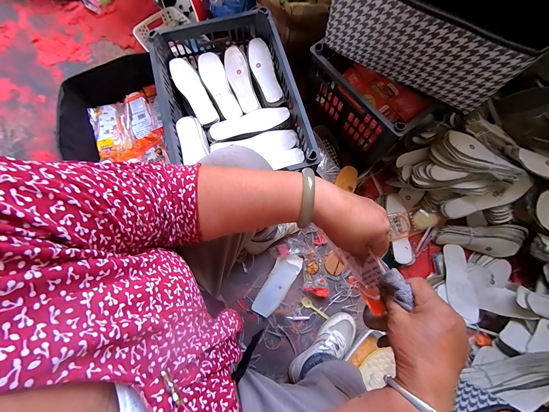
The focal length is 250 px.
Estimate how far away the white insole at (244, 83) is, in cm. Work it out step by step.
Edges: (230, 46), (250, 112)
Real size ~ 20.4 cm
Size in pixels = sqrt((250 - 230)**2 + (112 - 46)**2) = 69 px
Depth = focal length * real size / size in pixels = 250 * 20.4 / 69 = 73.9 cm
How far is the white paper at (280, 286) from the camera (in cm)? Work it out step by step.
Edges: (294, 255), (260, 315)
Real size ~ 21.3 cm
Size in pixels = sqrt((294 - 260)**2 + (315 - 255)**2) = 69 px
Depth = focal length * real size / size in pixels = 250 * 21.3 / 69 = 77.2 cm
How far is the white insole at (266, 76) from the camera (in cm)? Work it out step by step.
Edges: (253, 38), (275, 106)
Real size ~ 20.6 cm
Size in pixels = sqrt((275 - 253)**2 + (106 - 38)**2) = 71 px
Depth = focal length * real size / size in pixels = 250 * 20.6 / 71 = 72.5 cm
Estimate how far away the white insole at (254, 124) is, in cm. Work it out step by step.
Edges: (209, 136), (289, 111)
Real size ~ 23.3 cm
Size in pixels = sqrt((289 - 209)**2 + (136 - 111)**2) = 84 px
Depth = focal length * real size / size in pixels = 250 * 23.3 / 84 = 69.3 cm
